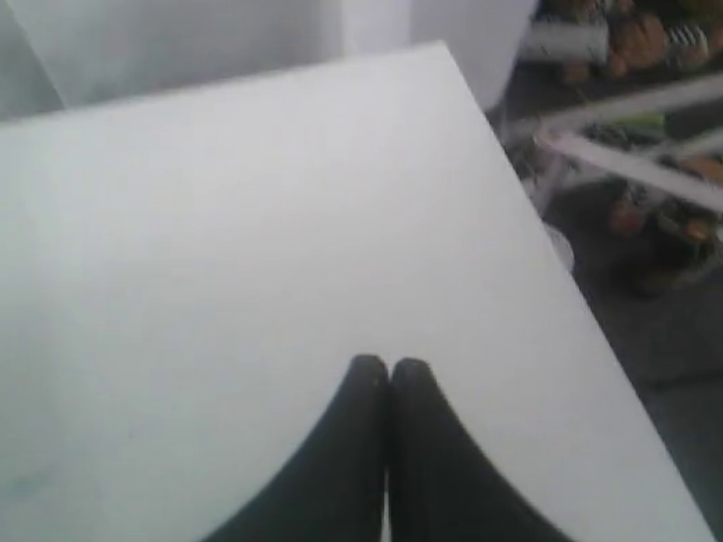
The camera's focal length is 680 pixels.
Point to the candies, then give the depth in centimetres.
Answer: No candies in view, so I can't say.
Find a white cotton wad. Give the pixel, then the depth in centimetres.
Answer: I can't find the white cotton wad in this picture.
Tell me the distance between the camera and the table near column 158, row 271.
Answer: About 42.8 cm.
